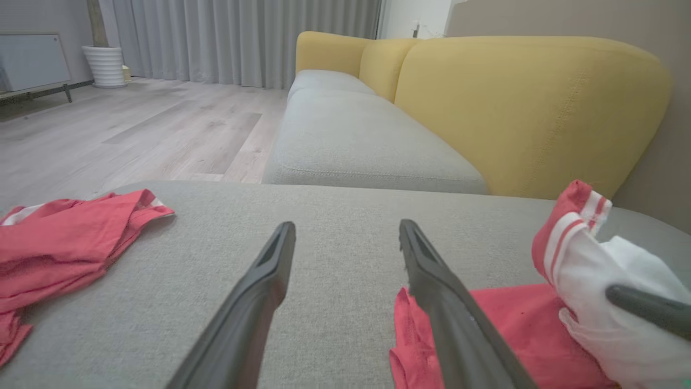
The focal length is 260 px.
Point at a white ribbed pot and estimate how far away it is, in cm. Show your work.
Location: (104, 57)
Opposite edges: (90, 68), (122, 63)
Size in the image = √((122 - 90)² + (68 - 63)²) = 32 px
Real size ≈ 29.0 cm
Depth = focal length × real size / size in the image = 260 × 29.0 / 32 = 235.6 cm
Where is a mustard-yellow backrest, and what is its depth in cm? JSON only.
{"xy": [543, 104], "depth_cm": 57.5}
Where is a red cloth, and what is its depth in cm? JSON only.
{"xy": [66, 238], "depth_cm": 22.6}
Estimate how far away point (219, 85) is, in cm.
325.0
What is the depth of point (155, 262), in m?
0.253
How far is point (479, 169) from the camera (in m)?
0.764
